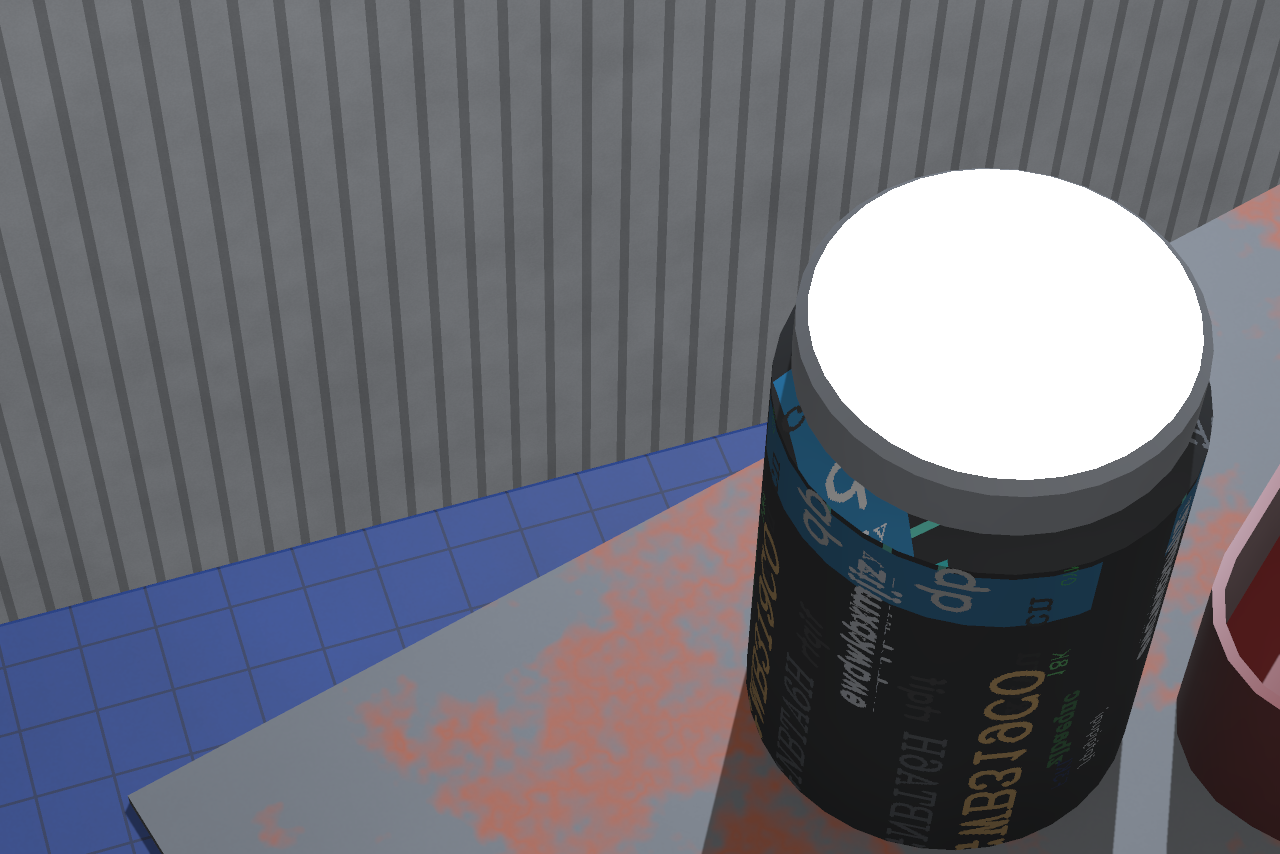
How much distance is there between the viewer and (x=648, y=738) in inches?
22.79

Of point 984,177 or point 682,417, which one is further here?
point 682,417

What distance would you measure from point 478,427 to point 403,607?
62.3cm

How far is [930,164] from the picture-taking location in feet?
3.87

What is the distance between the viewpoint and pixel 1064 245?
497 mm

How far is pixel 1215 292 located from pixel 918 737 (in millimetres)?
168

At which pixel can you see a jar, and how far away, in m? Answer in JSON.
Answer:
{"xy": [972, 502], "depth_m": 0.471}

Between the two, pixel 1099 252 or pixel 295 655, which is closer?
pixel 1099 252

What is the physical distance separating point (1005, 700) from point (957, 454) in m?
0.06

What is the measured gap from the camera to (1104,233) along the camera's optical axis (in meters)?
0.50

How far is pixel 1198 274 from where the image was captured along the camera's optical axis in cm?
65.2

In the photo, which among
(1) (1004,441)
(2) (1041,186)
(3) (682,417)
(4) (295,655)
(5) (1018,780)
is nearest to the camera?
(1) (1004,441)

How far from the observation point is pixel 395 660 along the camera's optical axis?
1.931 feet

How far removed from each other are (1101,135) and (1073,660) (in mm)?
721

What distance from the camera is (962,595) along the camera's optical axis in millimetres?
488

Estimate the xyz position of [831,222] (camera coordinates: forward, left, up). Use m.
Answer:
(1.189, -0.078, 0.083)

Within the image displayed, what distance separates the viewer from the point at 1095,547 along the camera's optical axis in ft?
1.58

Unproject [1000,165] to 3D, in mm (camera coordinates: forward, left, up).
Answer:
(1196, -148, 107)
